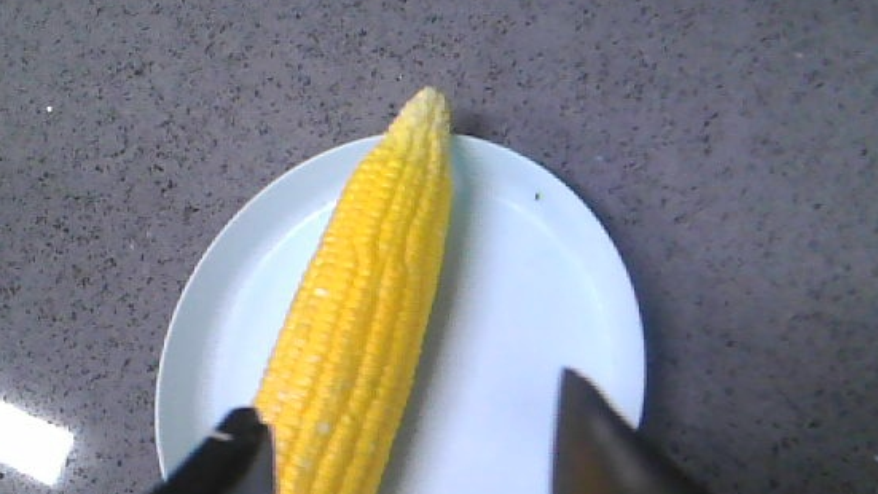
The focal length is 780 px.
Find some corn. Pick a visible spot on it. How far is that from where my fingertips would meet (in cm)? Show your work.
Where the fingertips would meet: pixel (421, 459), depth ~ 11.7 cm
Corn: pixel (337, 383), depth ~ 25.2 cm
Ahead = object depth - fingertip depth = 25.2 - 11.7 = 13.5 cm
Right of the fingertips ~ -2.4 cm
Down from the fingertips ~ 1.3 cm
Straight-line distance = sqrt(ahead**2 + right**2 + down**2) = sqrt(13.5**2 + (-2.4)**2 + 1.3**2) = 13.8 cm
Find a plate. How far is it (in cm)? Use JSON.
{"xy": [536, 301], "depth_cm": 28.6}
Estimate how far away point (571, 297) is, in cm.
28.0
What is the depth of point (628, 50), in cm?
31.6
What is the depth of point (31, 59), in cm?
43.8
